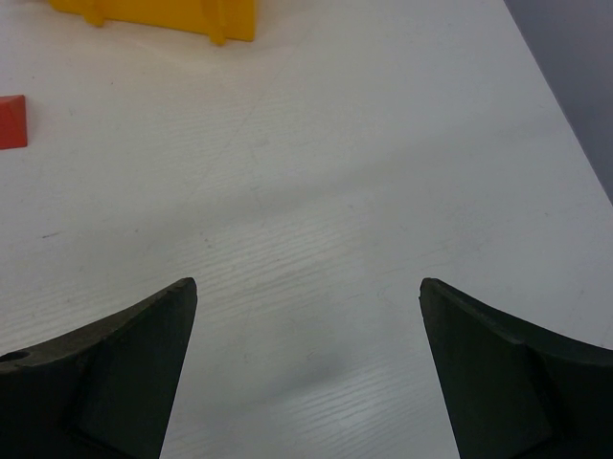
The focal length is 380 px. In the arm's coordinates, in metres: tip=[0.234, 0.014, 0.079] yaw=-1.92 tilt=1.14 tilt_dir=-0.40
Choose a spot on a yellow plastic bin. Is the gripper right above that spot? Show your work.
Yellow plastic bin: at (222, 19)
Where the gripper would land: (295, 301)
Offset right in the picture ≈ -0.055 m
Offset up in the picture ≈ 0.189 m
Picture right, in the arm's axes = (cos(yaw), sin(yaw)) = (cos(-1.92), sin(-1.92)) = (-0.342, -0.940)
Picture up, in the arm's axes = (-sin(yaw), cos(yaw)) = (0.940, -0.342)
Move = offset right * picture right + offset up * picture up = -0.055 * (-0.342, -0.940) + 0.189 * (0.940, -0.342) = (0.196, -0.013) m
Target = tip + move = (0.234, 0.014) + (0.196, -0.013) = (0.430, 0.001) m
Distance to move = sqrt(0.196^2 + (-0.013)^2) = 0.196 m
Lined up (within 0.02 m)? 0.196 >= 0.02, so no
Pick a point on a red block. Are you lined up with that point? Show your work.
Red block: at (13, 128)
Where the gripper would land: (295, 301)
Offset right in the picture ≈ -0.183 m
Offset up in the picture ≈ 0.106 m
Picture right, in the arm's axes = (cos(yaw), sin(yaw)) = (cos(-1.92), sin(-1.92)) = (-0.342, -0.940)
Picture up, in the arm's axes = (-sin(yaw), cos(yaw)) = (0.940, -0.342)
Move = offset right * picture right + offset up * picture up = -0.183 * (-0.342, -0.940) + 0.106 * (0.940, -0.342) = (0.162, 0.136) m
Target = tip + move = (0.234, 0.014) + (0.162, 0.136) = (0.396, 0.150) m
Distance to move = sqrt(0.162^2 + 0.136^2) = 0.212 m
Lined up (within 0.02 m)? 0.212 >= 0.02, so no
